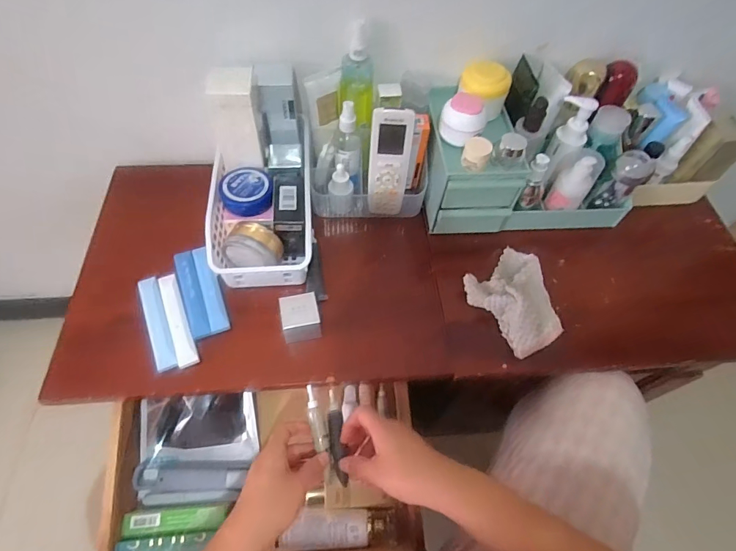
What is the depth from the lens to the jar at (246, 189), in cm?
53.7
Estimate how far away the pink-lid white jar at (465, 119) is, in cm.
52.7
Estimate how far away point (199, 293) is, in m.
0.52
